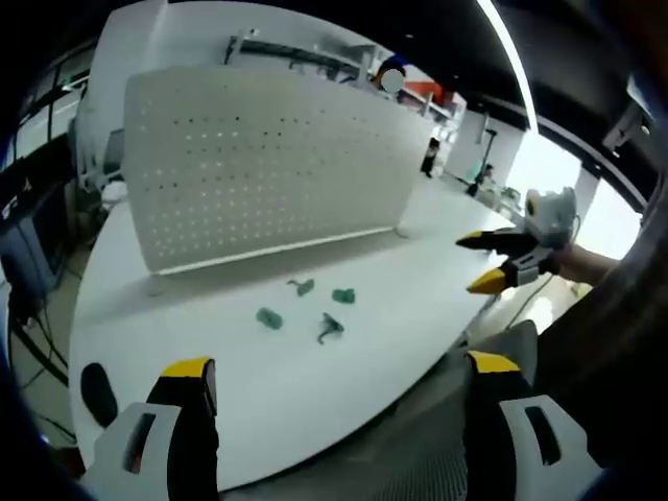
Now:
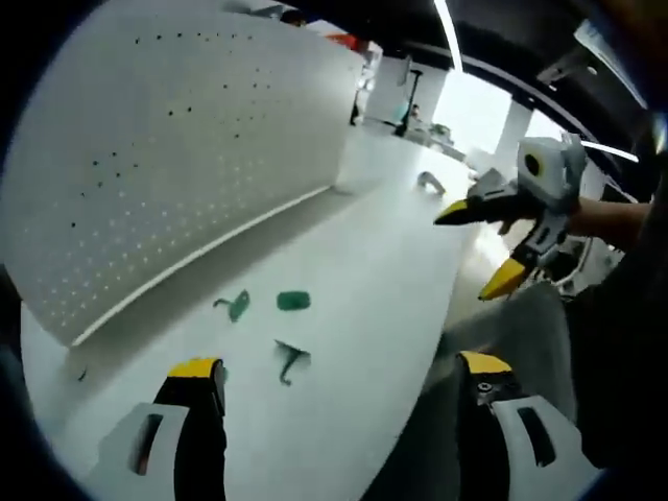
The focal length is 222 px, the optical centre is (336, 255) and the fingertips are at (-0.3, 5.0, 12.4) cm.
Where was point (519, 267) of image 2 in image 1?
[501, 274]
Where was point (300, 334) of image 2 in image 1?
[342, 316]
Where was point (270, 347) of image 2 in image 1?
[319, 318]
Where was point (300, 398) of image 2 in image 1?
[327, 355]
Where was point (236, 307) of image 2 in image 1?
[303, 288]
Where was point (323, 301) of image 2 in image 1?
[365, 302]
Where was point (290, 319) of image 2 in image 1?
[338, 306]
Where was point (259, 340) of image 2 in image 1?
[312, 312]
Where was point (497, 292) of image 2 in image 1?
[479, 288]
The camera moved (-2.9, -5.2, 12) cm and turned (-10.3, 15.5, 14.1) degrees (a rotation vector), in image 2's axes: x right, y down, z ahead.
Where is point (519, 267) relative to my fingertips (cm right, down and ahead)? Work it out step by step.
Same point in image 1: (501, 274)
Lens distortion: too large to triangulate
Estimated depth ≈ 14.2 cm
Right of the camera ≈ 15.6 cm
Down from the camera ≈ 1.1 cm
From the fingertips = (right, down, depth) - fingertips = (15.6, 1.1, 14.2) - (-0.3, 5.0, 12.4) = (15.9, -3.9, 1.8) cm
Between the fingers? no
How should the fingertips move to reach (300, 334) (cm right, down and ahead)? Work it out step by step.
Same point in image 1: (342, 316)
Lens distortion: small
Without the rotation = (342, 316) rotated by (10.3, -15.5, -14.1) degrees = (292, 280)
Disparity in y = 280 - 334 = -54 px
Pixels from centre = 280 - 255 = 25 px
Depth = (focal length · move down - pixels from centre · move ahead) / disparity = (222 · (-5.2) - 25 · 12) / (-54) = (-1154.4 - 300) / (-54) = -1454.4 / (-54) = 26.9 cm
Right of the camera ≈ -4.6 cm
Down from the camera ≈ 10.2 cm
From the fingertips = (right, down, depth) - fingertips = (-4.6, 10.2, 26.9) - (-0.3, 5.0, 12.4) = (-4.3, 5.2, 14.5) cm
Between the fingers? no
